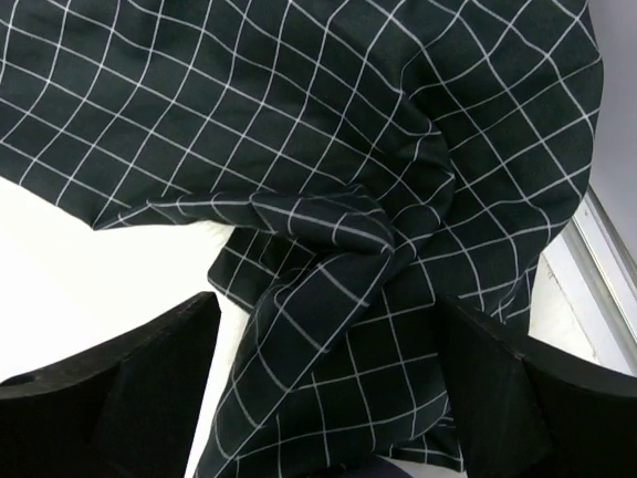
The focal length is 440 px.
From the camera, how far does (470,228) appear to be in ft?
0.548

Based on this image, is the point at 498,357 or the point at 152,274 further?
the point at 152,274

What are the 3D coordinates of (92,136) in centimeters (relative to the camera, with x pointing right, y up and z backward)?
(-9.8, 4.4, -18.9)

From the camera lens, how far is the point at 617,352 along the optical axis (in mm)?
212

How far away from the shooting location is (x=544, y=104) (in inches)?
6.37

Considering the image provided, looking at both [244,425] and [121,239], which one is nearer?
[244,425]

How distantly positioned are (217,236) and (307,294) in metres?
0.085

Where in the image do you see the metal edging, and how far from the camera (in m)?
(626,288), 0.214 m

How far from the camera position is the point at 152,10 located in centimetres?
17.7

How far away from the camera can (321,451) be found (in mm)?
153

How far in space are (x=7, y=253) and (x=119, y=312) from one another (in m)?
0.057

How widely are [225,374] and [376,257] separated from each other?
10.8cm

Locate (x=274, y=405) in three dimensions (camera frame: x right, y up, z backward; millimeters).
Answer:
(-13, -50, -130)

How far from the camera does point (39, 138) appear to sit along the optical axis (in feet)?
0.615

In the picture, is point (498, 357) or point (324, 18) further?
point (324, 18)

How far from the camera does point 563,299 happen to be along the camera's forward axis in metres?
0.207

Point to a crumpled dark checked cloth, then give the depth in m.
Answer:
[327, 176], 0.193 m

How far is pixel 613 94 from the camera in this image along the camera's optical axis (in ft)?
0.623

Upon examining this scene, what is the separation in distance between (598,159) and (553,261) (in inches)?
2.26
